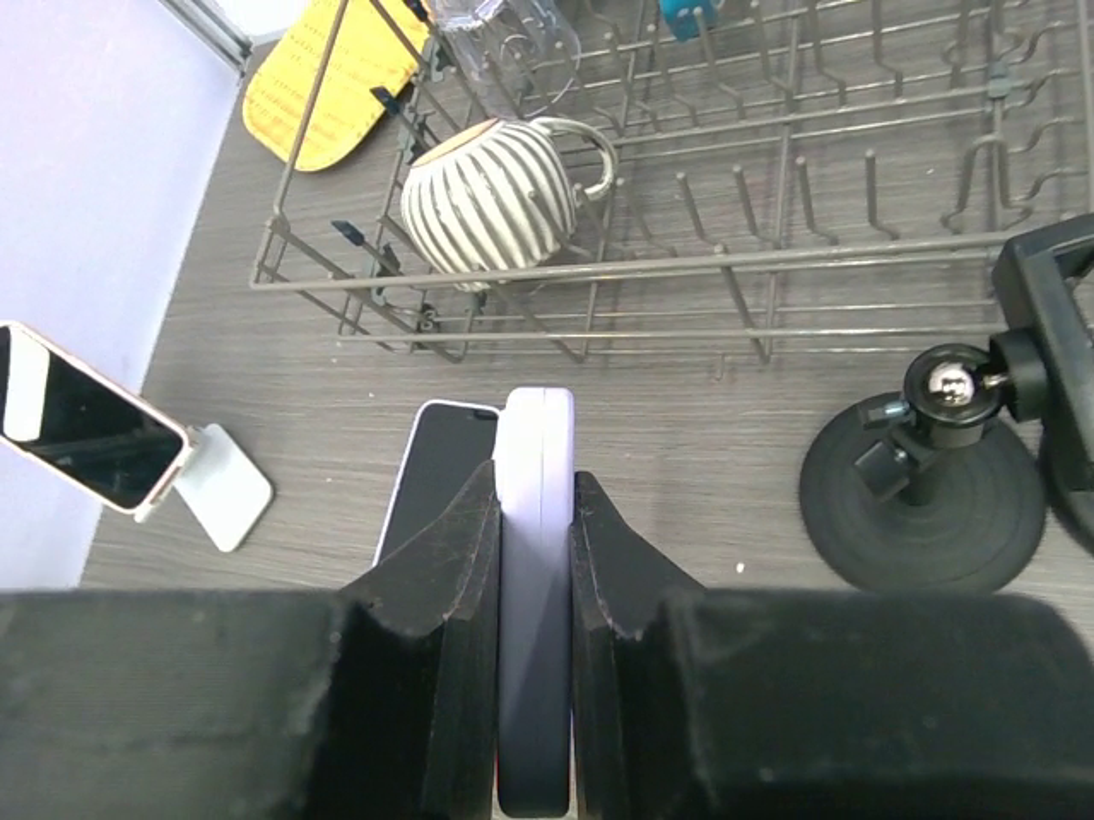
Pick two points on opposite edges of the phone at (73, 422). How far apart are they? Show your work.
Physical size ≈ 7.4 cm
Edges: (47, 466), (103, 376)
Size in pixels = √((103 - 47)² + (466 - 376)²) = 106 px
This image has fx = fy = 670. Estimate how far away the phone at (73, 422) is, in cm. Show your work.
Depth = focal length · physical size / size in pixels = 670 · 7.4 / 106 = 46.8 cm
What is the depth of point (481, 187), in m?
0.354
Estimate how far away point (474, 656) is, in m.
0.071
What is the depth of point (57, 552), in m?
0.652
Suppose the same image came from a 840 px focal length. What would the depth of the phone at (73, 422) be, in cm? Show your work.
Depth = focal length · physical size / size in pixels = 840 · 7.4 / 106 = 58.6 cm
